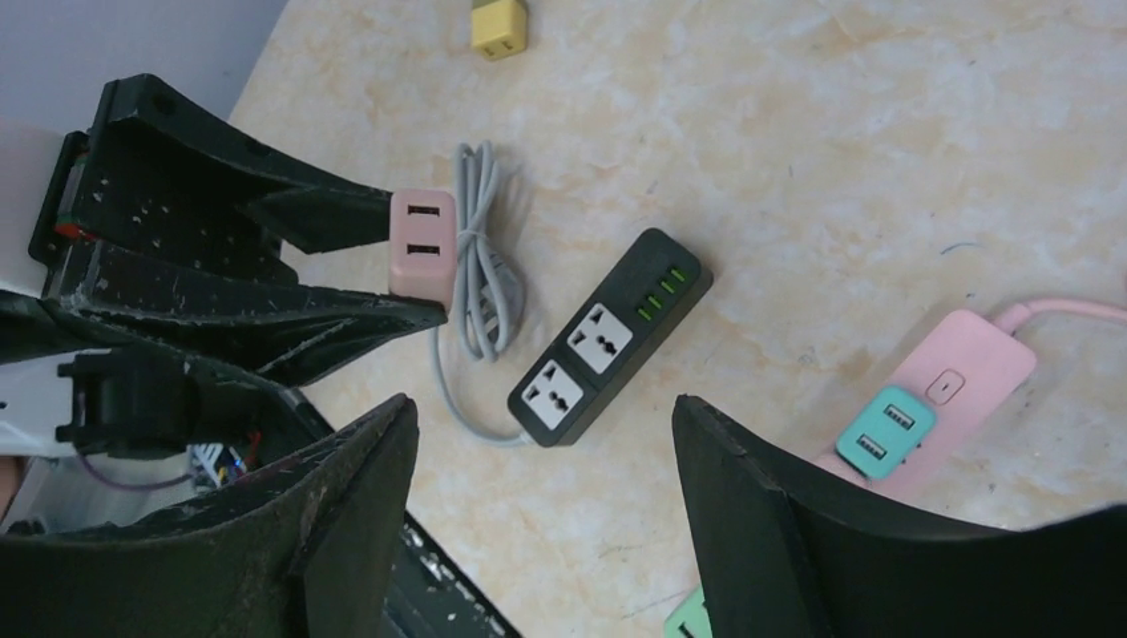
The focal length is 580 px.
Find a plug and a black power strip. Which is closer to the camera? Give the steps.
Plug: pixel (424, 225), depth ≈ 22.5 cm
Black power strip: pixel (655, 285), depth ≈ 35.9 cm
Compare the depths: 22.5 < 35.9
Answer: plug
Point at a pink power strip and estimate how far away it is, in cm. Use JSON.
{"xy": [968, 366], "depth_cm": 28.3}
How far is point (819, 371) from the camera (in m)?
0.339
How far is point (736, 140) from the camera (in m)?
0.380
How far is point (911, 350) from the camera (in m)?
0.319
